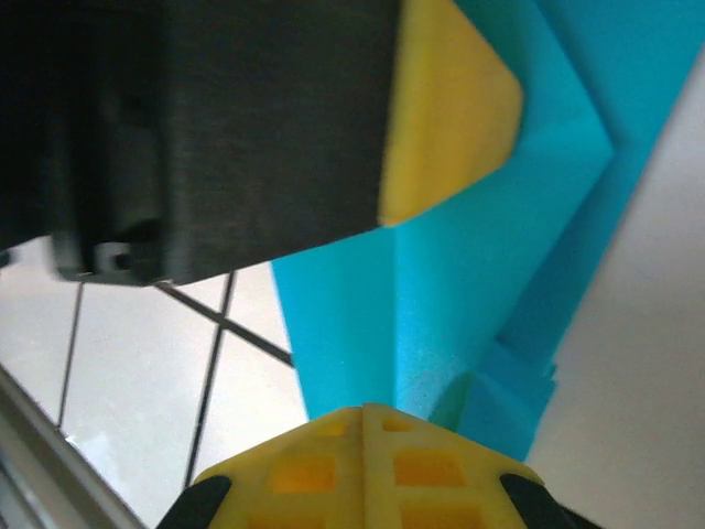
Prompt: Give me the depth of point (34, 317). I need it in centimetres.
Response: Around 23.7 centimetres.

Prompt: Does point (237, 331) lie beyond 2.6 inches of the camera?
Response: yes

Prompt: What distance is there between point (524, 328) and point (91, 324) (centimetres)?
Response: Roughly 19.3 centimetres.

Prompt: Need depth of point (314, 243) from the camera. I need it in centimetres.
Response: I'd say 6.8 centimetres.

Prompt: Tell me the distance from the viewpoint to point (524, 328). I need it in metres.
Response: 0.095 metres or so.

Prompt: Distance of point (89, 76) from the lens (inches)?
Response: About 2.5 inches from the camera.

